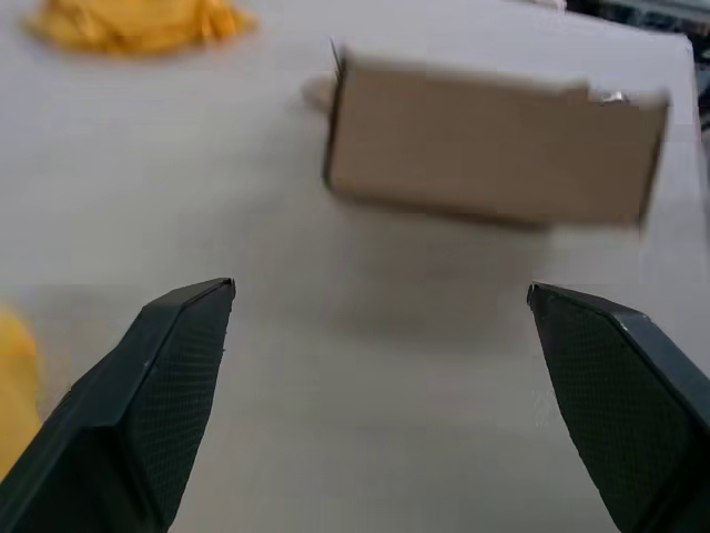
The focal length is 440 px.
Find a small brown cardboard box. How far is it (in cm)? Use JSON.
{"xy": [484, 128], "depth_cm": 18.4}
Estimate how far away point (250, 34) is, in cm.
47.6
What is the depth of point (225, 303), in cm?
9.8
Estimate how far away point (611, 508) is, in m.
0.07
